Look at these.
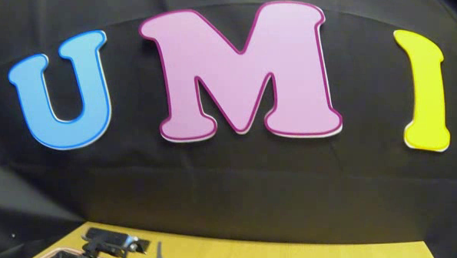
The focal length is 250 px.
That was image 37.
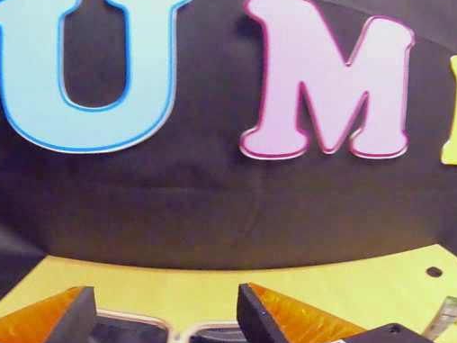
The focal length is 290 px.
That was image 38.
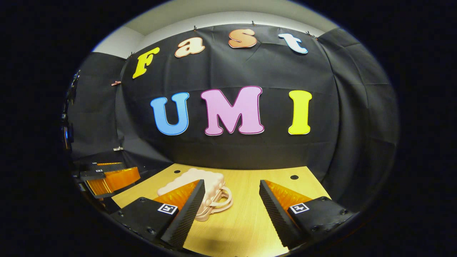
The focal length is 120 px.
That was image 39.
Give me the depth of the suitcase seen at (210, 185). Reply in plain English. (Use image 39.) Measured from the camera, the suitcase seen at (210, 185) is 0.42 m away.
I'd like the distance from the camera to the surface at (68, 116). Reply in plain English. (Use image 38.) The surface at (68, 116) appears at a camera distance of 0.39 m.
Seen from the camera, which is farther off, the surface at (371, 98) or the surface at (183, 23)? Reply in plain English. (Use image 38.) Between the surface at (371, 98) and the surface at (183, 23), the greater distance from the camera belongs to the surface at (371, 98).
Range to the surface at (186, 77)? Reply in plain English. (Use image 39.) Looking through the camera, the surface at (186, 77) is about 0.62 m away.
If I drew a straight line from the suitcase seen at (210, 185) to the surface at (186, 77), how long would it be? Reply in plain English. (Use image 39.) Straight-line distance, the suitcase seen at (210, 185) to the surface at (186, 77): 0.69 m.
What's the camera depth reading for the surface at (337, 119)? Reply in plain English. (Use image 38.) The camera depth at the surface at (337, 119) is 0.50 m.
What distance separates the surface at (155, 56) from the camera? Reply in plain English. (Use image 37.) The surface at (155, 56) sits 0.46 m from the camera.
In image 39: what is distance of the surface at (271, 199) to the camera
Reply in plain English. The z-distance from the camera to the surface at (271, 199) is 0.09 m.
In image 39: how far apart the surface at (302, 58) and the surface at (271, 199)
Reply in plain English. The distance of the surface at (302, 58) from the surface at (271, 199) is about 0.87 m.
